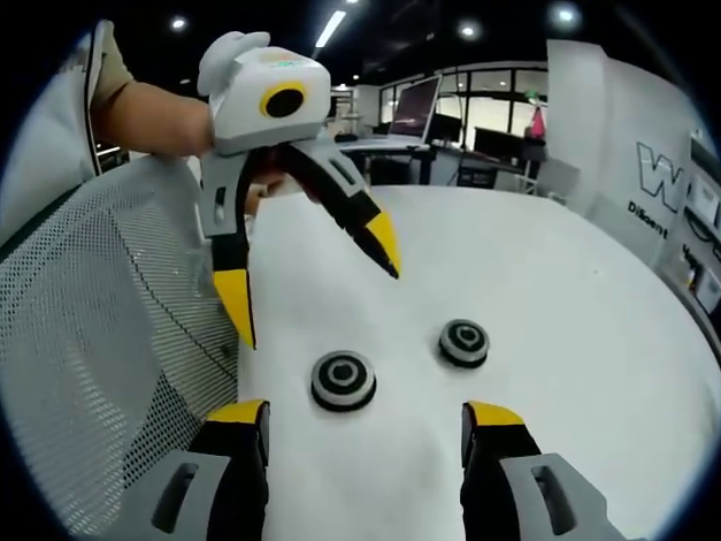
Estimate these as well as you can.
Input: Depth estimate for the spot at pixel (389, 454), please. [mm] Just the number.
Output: 118
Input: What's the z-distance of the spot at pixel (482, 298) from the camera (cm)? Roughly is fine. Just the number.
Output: 25
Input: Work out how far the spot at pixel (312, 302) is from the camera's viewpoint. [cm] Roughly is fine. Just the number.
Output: 24
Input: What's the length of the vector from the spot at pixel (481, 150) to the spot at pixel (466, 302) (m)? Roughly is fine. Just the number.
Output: 3.28
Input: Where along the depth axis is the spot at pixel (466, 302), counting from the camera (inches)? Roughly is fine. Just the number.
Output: 9
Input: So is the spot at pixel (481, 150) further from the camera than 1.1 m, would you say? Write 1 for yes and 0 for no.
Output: 1
